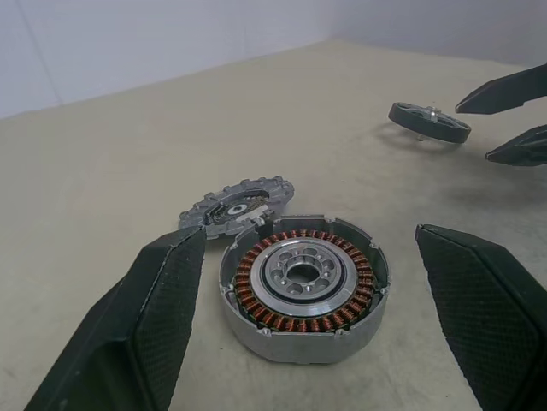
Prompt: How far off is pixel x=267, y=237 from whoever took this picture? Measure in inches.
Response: Somewhere near 8.6 inches.

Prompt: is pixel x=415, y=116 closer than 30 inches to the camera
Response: yep

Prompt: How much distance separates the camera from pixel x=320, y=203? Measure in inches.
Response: 11.1 inches, roughly.

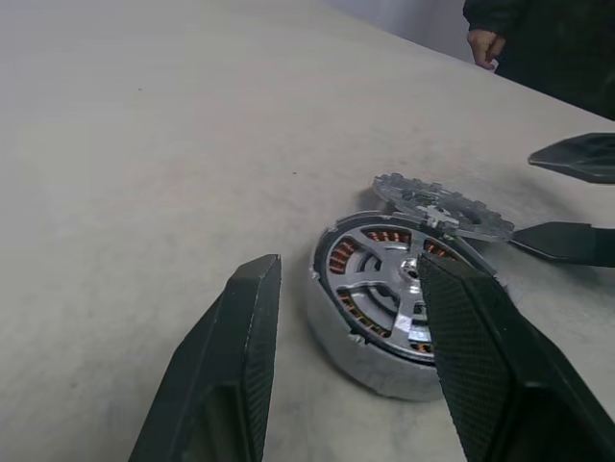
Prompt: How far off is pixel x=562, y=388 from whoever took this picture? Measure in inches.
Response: Somewhere near 2.3 inches.

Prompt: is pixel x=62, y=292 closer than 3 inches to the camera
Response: nope

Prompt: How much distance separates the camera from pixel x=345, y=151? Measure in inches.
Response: 11.7 inches, roughly.

